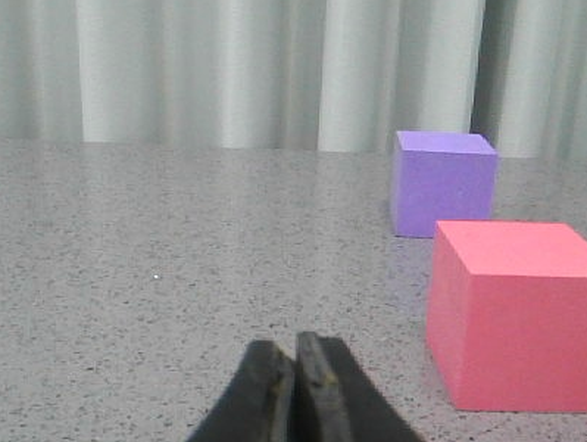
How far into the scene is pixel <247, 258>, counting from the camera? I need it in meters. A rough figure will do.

The camera is 0.43 meters from pixel <247, 258>.

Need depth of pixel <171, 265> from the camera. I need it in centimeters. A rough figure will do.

42 centimeters or so.

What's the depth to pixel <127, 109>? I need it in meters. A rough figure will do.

0.70 meters from the camera.

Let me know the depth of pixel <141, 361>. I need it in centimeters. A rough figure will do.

Estimated at 32 centimeters.

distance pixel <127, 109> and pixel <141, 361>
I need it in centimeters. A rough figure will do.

My estimate is 43 centimeters.

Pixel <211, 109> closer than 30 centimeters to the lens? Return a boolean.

false

